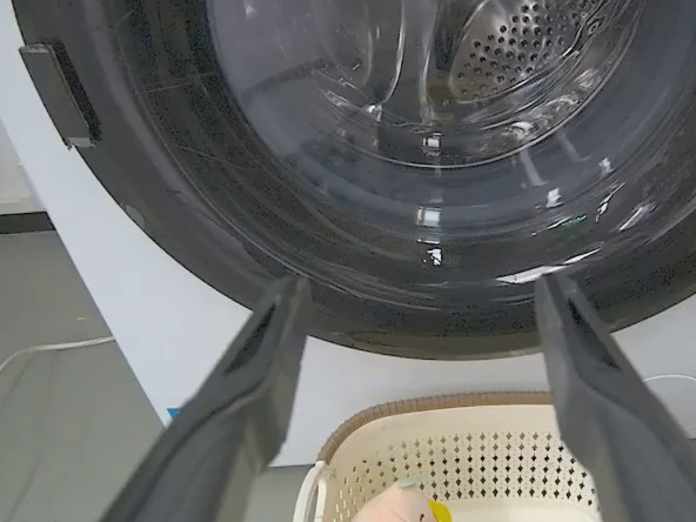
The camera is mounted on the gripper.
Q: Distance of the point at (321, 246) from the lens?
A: Maybe 418 millimeters.
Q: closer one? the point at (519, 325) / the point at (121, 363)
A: The point at (519, 325) is closer.
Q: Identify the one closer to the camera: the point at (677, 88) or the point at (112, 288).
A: The point at (677, 88), by the look of it.
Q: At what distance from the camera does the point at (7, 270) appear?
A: I'd estimate 1105 millimeters.
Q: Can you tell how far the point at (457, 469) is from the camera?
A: Estimated at 564 millimeters.
